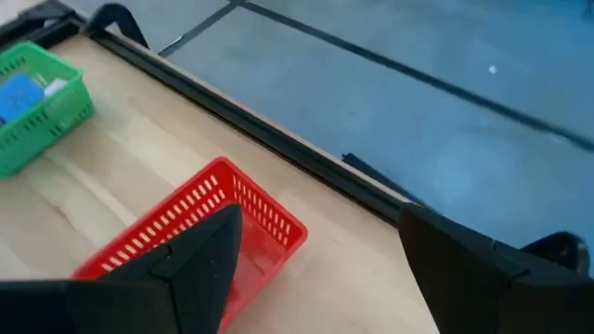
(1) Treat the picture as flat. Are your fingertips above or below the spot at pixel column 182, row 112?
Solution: Below.
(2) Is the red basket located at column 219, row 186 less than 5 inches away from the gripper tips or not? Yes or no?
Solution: No.
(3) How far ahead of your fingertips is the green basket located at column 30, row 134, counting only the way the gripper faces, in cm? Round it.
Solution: 22 centimetres.
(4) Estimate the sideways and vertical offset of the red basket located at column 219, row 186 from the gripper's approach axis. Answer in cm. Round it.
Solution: 9 centimetres to the left / 7 centimetres down.
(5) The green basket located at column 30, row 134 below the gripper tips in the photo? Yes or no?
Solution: No.
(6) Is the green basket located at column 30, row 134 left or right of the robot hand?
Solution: Left.
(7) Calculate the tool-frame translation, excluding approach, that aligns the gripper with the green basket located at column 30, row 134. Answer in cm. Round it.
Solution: 30 centimetres to the left / 3 centimetres down.
